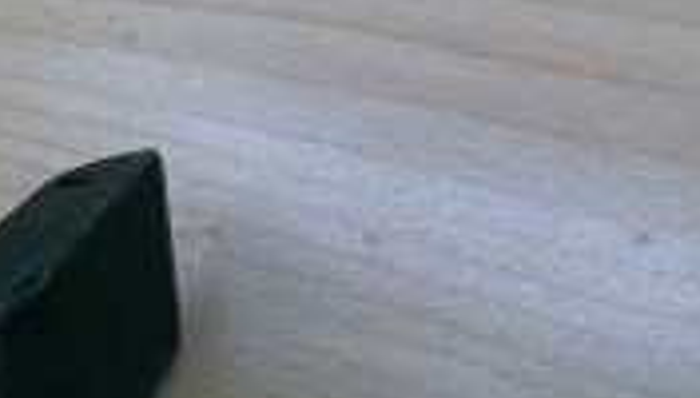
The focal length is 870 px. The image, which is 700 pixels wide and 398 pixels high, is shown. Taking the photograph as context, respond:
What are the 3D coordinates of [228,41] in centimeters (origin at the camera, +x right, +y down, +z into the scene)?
(-1.6, -2.2, 12.2)

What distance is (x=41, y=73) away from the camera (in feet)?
0.401

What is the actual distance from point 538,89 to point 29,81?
69 mm

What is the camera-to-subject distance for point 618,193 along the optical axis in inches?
4.19

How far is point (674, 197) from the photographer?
10.6 centimetres

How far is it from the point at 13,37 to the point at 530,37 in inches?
2.84

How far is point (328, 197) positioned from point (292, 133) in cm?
1.1

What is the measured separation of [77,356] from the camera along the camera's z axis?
7.3 cm

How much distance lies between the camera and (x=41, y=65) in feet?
0.403

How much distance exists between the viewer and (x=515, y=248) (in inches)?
4.12

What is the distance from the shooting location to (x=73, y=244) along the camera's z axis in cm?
7.3

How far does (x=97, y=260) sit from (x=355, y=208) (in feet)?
0.130

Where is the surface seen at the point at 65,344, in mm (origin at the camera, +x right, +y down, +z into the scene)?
(-22, 11, 71)

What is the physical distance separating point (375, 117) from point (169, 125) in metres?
0.027

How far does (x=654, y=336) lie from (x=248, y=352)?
1.86 inches

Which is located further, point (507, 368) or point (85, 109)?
point (85, 109)

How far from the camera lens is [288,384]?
0.328 feet

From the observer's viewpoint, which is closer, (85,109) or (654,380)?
(654,380)

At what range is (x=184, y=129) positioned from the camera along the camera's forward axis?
11.6 cm

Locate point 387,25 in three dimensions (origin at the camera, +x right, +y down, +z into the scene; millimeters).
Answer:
(6, -24, 121)
